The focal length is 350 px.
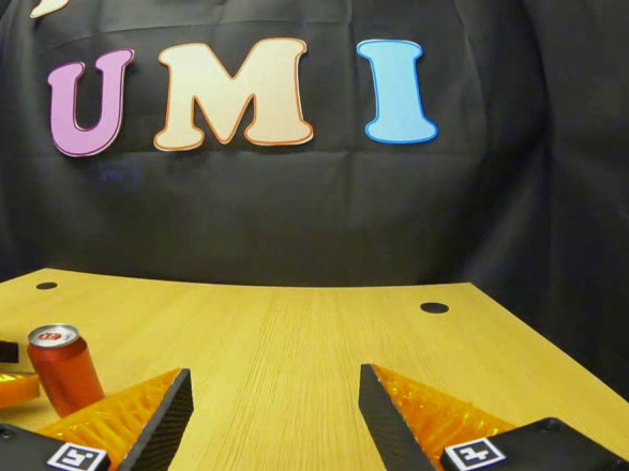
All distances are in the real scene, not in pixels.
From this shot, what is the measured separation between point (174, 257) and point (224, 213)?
0.176m

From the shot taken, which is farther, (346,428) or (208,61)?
(208,61)

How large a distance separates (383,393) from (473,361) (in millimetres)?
343

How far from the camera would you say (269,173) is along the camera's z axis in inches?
28.81

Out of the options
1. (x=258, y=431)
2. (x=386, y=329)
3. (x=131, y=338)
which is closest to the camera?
(x=258, y=431)

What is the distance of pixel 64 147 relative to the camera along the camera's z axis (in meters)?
0.702

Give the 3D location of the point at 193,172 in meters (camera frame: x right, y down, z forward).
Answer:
(-0.273, -0.161, 0.728)

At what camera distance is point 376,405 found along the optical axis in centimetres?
12.7

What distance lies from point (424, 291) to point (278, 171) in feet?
1.412

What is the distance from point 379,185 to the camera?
0.736 metres

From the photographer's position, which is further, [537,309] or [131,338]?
[537,309]

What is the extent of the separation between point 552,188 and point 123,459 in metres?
0.942

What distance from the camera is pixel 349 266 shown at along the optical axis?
766 mm

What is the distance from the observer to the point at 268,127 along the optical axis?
28.22 inches

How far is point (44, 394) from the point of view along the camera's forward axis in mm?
253

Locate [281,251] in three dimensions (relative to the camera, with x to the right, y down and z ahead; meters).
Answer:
(-0.073, 0.040, 0.759)

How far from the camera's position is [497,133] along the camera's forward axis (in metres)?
0.713

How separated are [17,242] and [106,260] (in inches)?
14.30

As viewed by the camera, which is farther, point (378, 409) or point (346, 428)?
point (346, 428)

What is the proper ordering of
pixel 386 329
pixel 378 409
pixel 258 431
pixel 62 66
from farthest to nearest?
pixel 62 66
pixel 386 329
pixel 258 431
pixel 378 409

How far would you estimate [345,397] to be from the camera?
0.334m

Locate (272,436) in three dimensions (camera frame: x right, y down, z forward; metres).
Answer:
(-0.033, 0.213, 0.265)

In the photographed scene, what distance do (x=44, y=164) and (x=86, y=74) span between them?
31.1cm
